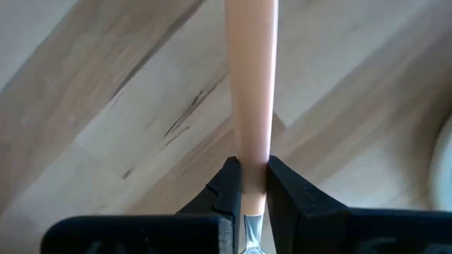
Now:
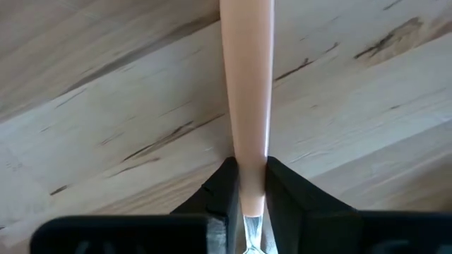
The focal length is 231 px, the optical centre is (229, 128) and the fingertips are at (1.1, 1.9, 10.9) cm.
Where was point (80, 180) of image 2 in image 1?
[140, 161]
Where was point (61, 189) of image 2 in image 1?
[129, 171]
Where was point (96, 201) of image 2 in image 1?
[154, 175]
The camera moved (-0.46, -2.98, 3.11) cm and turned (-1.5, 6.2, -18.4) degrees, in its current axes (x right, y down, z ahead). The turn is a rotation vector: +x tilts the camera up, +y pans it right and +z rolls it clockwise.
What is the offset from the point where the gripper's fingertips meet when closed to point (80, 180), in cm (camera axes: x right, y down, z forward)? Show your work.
Same point in image 1: (140, 161)
Lens distortion: small
Without the rotation = (140, 161) rotated by (1.5, -6.2, 18.4) degrees = (105, 121)
Shift in y = 121 - 180 = -59 px
Pixels from centre = 121 - 128 = -7 px
Depth = (focal length · move down - pixels from centre · move ahead) / shift = (231 · (-2.98) - (-7) · 3.11) / (-59) = (-688.38 - (-21.77)) / (-59) = -666.61 / (-59) = 11.3 cm
Right of the camera = (x - centre x) · depth / focal length = (80 - 229) · 11.3 / 231 = -7.3 cm
Down from the camera = (y - centre y) · depth / focal length = (180 - 128) · 11.3 / 231 = 2.5 cm
Offset = (right, down, depth) - fingertips = (-7.3, 2.5, 11.3) - (1.1, 1.9, 10.9) = (-8.4, 0.6, 0.4) cm
If I closed now, would that point be between the fingertips? no
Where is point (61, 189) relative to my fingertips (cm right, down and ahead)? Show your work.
Same point in image 1: (129, 171)
Lens distortion: small
Without the rotation = (129, 171) rotated by (1.5, -6.2, 18.4) degrees = (90, 127)
Shift in y = 127 - 189 = -62 px
Pixels from centre = 127 - 128 = -1 px
Depth = (focal length · move down - pixels from centre · move ahead) / shift = (231 · (-2.98) - (-1) · 3.11) / (-62) = (-688.38 - (-3.11)) / (-62) = -685.27 / (-62) = 11.1 cm
Right of the camera = (x - centre x) · depth / focal length = (61 - 229) · 11.1 / 231 = -8.1 cm
Down from the camera = (y - centre y) · depth / focal length = (189 - 128) · 11.1 / 231 = 2.9 cm
Offset = (right, down, depth) - fingertips = (-8.1, 2.9, 11.1) - (1.1, 1.9, 10.9) = (-9.2, 1.0, 0.2) cm
If I closed now, would that point be between the fingertips? no
